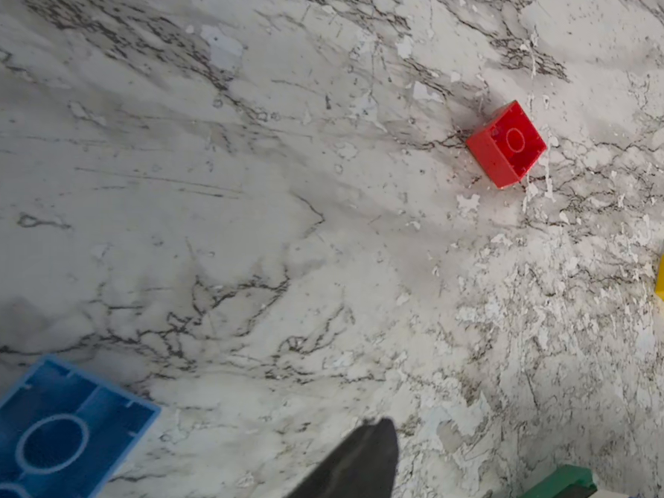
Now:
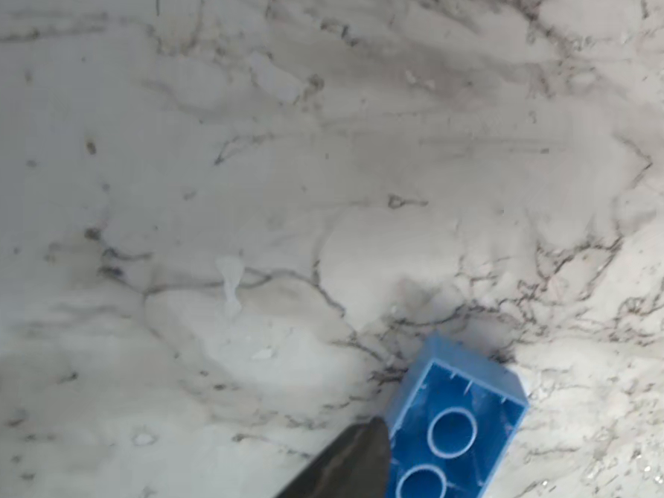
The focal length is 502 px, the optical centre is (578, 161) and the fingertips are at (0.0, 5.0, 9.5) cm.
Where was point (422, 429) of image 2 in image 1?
[7, 443]
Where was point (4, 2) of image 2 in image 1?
out of view
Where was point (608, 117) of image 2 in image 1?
[286, 177]
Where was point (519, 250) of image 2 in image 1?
[175, 282]
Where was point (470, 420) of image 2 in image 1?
[81, 428]
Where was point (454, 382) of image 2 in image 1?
[69, 384]
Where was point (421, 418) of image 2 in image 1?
[8, 432]
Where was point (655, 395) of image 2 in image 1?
[310, 435]
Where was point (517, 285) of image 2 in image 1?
[166, 317]
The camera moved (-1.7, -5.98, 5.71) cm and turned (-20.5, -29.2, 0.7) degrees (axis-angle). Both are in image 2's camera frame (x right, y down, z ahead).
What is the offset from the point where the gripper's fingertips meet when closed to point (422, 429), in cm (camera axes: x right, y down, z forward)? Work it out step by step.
In image 1: (7, 443)
Lens distortion: small
Without the rotation = (7, 443) rotated by (20.5, 29.2, -0.7) degrees = (427, 194)
Shift in y = 194 - 429 = -235 px
Pixels from centre = 194 - 161 = 33 px
Depth = (focal length * move down - pixels from centre * move ahead) / shift = (502 * (-5.98) - 33 * 5.71) / (-235) = (-3001.96 - 188.43) / (-235) = -3190.39 / (-235) = 13.6 cm
Right of the camera: about -4.3 cm
Down from the camera: about 6.8 cm
From the fingertips = (right, down, depth) - fingertips = (-4.3, 6.8, 13.6) - (0.0, 5.0, 9.5) = (-4.3, 1.8, 4.1) cm
Would closing now pinch that exact spot? no
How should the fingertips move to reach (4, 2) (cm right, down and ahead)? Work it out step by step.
In image 1: out of view, so can't triangulate
Depth by eye: about 12.2 cm
Right of the camera: about -14.0 cm
Down from the camera: about -3.7 cm
From the fingertips = (right, down, depth) - fingertips = (-14.0, -3.7, 12.2) - (0.0, 5.0, 9.5) = (-14.0, -8.7, 2.7) cm
Would closing now pinch that exact spot? no
